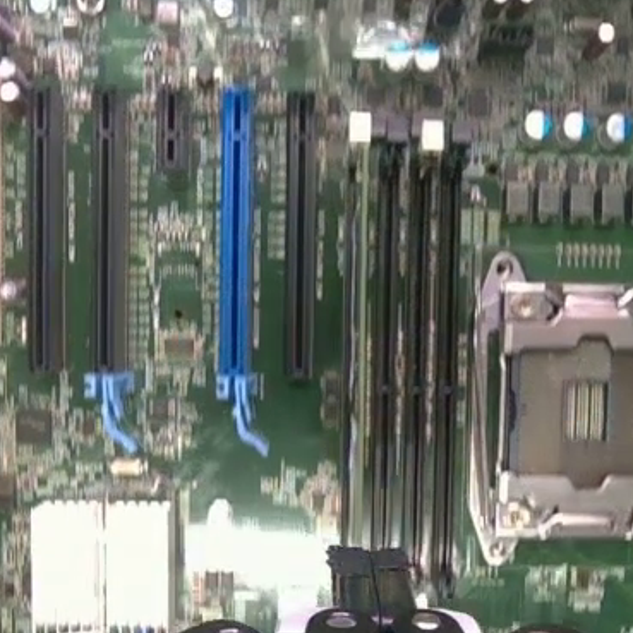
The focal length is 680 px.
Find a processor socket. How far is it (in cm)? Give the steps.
Position in the image: (589, 446)
Edge pixels: (590, 283), (590, 537)
Apparent span = 537 - 283 = 254 px
Actual span: about 8.4 cm
Depth = focal length * actual span / apparent span = 680 * 8.4 / 254 = 22.5 cm
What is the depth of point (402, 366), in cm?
22.4
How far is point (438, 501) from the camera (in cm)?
22.7
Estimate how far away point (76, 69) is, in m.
0.22
